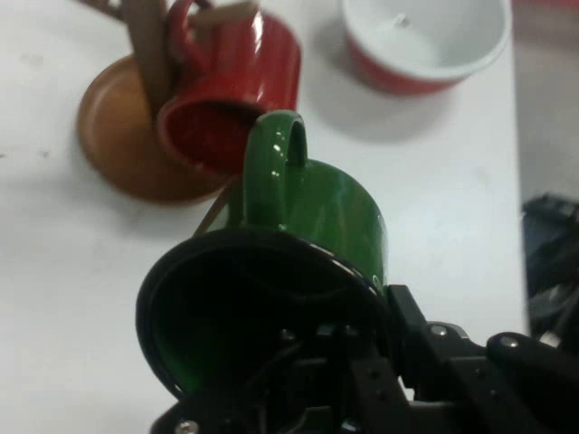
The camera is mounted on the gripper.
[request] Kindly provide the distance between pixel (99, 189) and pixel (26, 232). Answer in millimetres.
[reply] 63 mm.
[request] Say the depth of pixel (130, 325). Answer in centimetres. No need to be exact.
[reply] 41 cm.
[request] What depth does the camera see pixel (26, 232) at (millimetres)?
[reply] 428 mm.
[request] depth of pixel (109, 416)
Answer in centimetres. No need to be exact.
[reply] 39 cm.
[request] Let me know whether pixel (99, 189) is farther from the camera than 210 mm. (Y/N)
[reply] Y.
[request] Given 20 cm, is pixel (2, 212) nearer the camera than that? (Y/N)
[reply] N.
